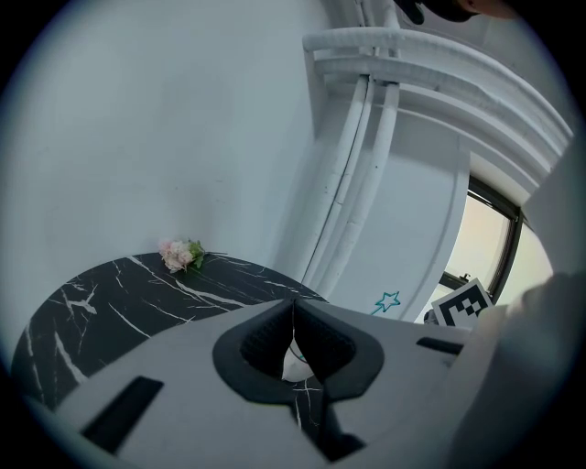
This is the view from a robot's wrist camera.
- Farther one, the flowers near (181, 254) or the spot at (244, 243)?
- The spot at (244, 243).
- Distance of the spot at (327, 196) from the lens?
- 75.1 cm.
- From where the camera is, is the spot at (176, 278) the more distant one compared to the spot at (307, 144)? Answer yes or no.
- No.
